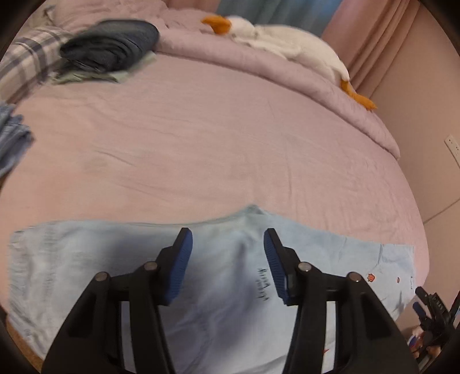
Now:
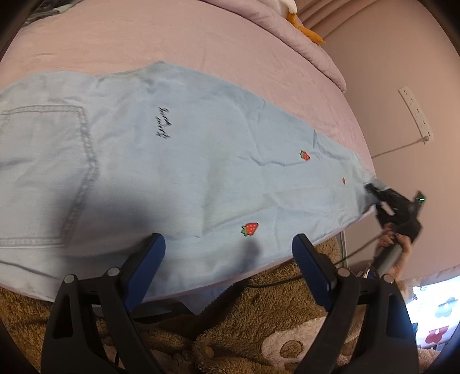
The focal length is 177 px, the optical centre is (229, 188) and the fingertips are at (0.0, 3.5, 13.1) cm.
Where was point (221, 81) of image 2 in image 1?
[315, 231]
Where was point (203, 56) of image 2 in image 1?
[289, 180]
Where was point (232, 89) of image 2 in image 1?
[323, 236]
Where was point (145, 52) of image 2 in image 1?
[232, 179]
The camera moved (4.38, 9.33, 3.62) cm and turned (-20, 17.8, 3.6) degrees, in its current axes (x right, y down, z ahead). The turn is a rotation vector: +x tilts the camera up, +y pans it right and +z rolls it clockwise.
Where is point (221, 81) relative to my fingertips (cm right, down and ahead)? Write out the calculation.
Same point in image 1: (315, 231)
Lens distortion: too large to triangulate
Depth by eye ≈ 18.4 cm
Right of the camera ≈ -0.9 cm
Down from the camera ≈ -12.8 cm
From the fingertips = (right, down, depth) - fingertips = (-0.9, -12.8, 18.4) - (0.0, 3.5, 13.1) = (-0.9, -16.3, 5.3) cm
Would closing now pinch that exact spot? no
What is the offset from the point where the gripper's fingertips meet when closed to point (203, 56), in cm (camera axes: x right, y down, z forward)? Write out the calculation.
Same point in image 1: (289, 180)
Lens distortion: too large to triangulate
Depth by eye ≈ 20.7 cm
Right of the camera ≈ -3.8 cm
Down from the camera ≈ -19.5 cm
From the fingertips = (right, down, depth) - fingertips = (-3.8, -19.5, 20.7) - (0.0, 3.5, 13.1) = (-3.8, -23.0, 7.6) cm
Would closing now pinch that exact spot? no
